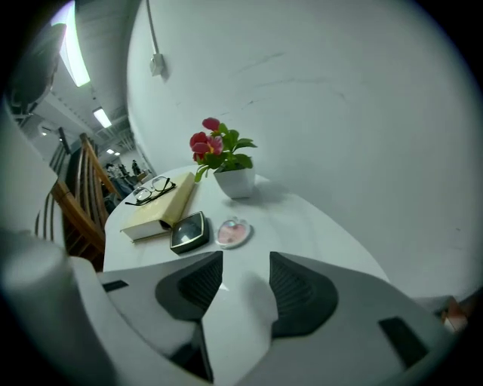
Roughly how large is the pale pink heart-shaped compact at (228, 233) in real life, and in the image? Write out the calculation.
True size ≈ 5.5 cm
Edge pixels: (216, 233), (250, 233)
Size in the image = 250 - 216 = 34 px
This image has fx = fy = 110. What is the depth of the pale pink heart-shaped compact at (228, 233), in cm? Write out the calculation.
Depth = focal length * true size / size in the image = 110 * 5.5 / 34 = 17.8 cm
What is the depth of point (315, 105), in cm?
15.4
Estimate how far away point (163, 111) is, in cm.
53.2
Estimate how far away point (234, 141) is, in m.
0.180
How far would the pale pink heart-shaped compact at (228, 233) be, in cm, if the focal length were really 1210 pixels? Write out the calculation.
Depth = focal length * true size / size in the image = 1210 * 5.5 / 34 = 195.7 cm
